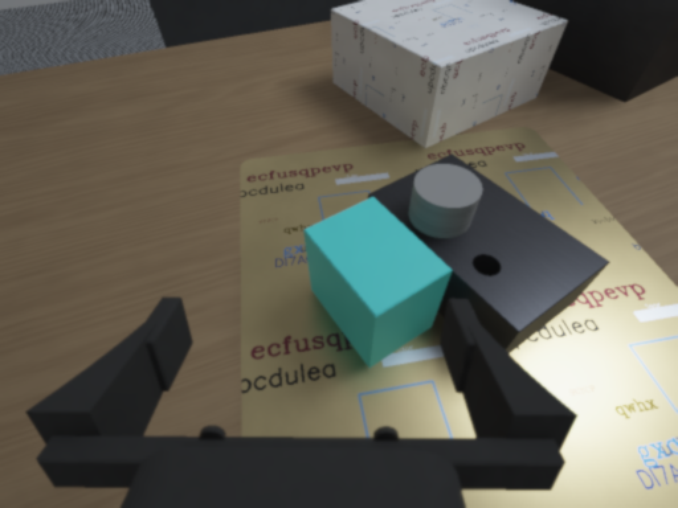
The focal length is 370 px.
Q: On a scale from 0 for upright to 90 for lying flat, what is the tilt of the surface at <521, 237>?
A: About 90 deg
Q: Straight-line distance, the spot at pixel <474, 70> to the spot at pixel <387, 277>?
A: About 24.9 cm
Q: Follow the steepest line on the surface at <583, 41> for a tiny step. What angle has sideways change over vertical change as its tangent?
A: About 0 deg
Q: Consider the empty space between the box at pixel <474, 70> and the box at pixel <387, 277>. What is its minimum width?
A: About 15.4 cm
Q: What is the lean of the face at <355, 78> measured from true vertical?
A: About 0 deg
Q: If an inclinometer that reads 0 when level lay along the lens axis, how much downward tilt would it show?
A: About 51 deg
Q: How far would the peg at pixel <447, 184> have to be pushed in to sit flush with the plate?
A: About 2.6 cm
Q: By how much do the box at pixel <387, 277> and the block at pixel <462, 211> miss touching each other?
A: About 1.1 cm
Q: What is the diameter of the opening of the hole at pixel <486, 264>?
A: About 1.7 cm
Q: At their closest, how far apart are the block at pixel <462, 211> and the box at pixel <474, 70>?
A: About 7.2 cm
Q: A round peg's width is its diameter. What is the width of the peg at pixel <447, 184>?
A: About 4.1 cm
